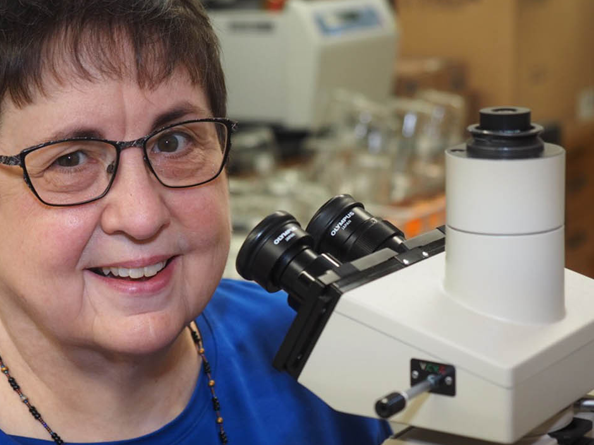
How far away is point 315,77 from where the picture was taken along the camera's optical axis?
9.07 ft

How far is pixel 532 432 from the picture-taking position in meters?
0.82

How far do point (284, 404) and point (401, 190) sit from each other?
4.86 ft

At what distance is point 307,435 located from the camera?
118 centimetres

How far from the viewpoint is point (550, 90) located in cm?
368

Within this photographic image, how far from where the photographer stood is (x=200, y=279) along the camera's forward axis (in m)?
1.03

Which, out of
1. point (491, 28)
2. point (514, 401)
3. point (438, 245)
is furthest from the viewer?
point (491, 28)

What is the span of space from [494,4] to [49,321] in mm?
2719

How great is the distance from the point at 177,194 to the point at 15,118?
171mm

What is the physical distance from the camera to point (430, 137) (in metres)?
2.86

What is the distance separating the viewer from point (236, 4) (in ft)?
10.5

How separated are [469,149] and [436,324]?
13 centimetres

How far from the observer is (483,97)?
347cm

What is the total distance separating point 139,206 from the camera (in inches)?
37.0

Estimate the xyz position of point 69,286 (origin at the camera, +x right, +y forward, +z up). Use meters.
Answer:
(-0.22, 0.96, -0.06)

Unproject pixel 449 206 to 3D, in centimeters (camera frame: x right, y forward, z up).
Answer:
(12, 80, 1)

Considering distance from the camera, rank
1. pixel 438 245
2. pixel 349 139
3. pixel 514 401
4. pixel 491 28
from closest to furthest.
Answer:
1. pixel 514 401
2. pixel 438 245
3. pixel 349 139
4. pixel 491 28

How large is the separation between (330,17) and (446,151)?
2.14m

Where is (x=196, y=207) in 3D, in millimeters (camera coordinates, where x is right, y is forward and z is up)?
(-100, 1009, 14)

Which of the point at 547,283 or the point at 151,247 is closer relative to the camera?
the point at 547,283

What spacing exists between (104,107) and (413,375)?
0.38 metres

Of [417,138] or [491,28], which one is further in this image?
[491,28]

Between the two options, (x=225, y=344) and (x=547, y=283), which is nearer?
(x=547, y=283)
